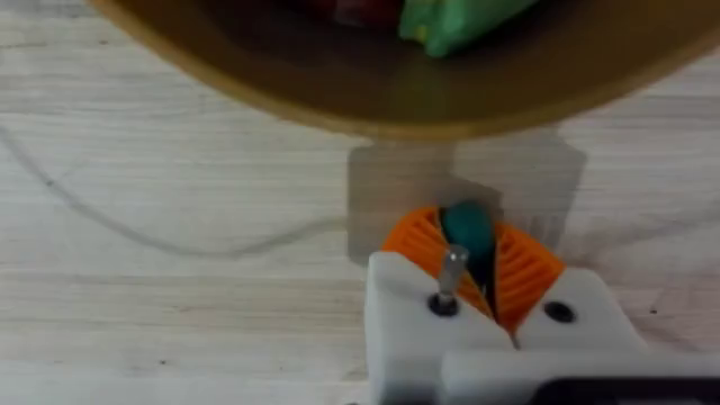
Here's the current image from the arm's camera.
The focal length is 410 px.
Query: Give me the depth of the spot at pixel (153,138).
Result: Roughly 17.9 cm.
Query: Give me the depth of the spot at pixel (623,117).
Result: Roughly 17.3 cm.
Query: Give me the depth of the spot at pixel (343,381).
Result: Roughly 27.6 cm.
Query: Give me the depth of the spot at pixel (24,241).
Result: Roughly 21.1 cm.
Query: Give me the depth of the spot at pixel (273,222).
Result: Roughly 20.3 cm.
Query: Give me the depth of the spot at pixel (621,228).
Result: Roughly 20.5 cm.
